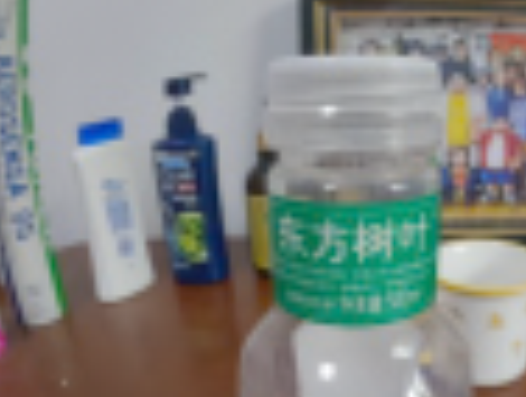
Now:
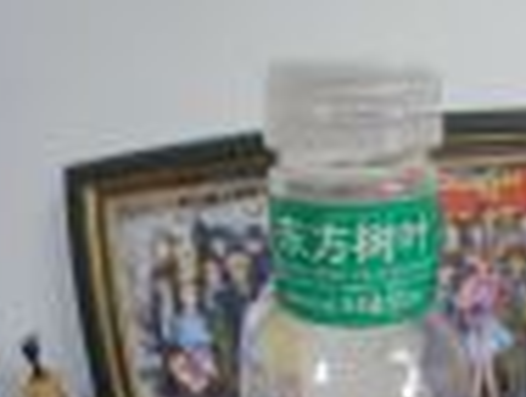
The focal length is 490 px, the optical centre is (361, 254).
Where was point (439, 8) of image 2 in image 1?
out of view
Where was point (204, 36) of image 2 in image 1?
out of view
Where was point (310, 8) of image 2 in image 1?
out of view
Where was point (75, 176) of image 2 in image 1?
out of view
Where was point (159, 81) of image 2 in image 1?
out of view
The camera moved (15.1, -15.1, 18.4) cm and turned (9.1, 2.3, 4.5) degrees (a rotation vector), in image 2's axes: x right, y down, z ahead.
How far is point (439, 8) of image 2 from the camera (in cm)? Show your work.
In image 1: out of view, so can't triangulate
Depth by eye ≈ 43.5 cm
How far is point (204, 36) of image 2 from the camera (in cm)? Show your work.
In image 1: out of view, so can't triangulate
Depth by eye ≈ 43.1 cm
